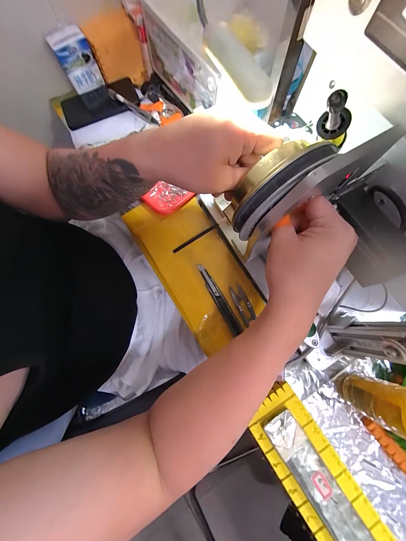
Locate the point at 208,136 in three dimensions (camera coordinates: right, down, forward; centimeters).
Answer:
(0.5, -11.5, 17.6)

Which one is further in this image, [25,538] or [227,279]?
[227,279]

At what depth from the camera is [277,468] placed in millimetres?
269

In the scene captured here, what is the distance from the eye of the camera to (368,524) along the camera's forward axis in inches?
9.88

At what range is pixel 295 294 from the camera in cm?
18.7

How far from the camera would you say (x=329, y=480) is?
25.9 centimetres

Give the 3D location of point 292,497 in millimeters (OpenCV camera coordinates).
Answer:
(114, 288, 260)

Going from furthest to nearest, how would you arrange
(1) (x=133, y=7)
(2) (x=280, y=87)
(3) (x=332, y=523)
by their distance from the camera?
(1) (x=133, y=7)
(2) (x=280, y=87)
(3) (x=332, y=523)

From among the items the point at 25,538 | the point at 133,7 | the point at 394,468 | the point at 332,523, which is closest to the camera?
the point at 25,538

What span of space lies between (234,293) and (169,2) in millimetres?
582

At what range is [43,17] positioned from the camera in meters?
0.395

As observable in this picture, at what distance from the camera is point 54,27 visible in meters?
0.402

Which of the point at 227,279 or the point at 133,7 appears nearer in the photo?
the point at 227,279

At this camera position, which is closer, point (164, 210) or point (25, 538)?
point (25, 538)

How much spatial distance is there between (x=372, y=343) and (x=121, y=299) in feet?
1.398

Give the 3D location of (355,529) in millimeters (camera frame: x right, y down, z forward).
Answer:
(183, 312, 246)

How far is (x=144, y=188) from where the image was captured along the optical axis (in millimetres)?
264

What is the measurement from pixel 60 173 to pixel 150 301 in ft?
0.816

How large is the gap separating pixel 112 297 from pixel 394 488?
542mm

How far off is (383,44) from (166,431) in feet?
1.332

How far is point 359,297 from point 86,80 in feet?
2.279

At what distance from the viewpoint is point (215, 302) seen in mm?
330

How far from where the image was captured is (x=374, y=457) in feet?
0.962
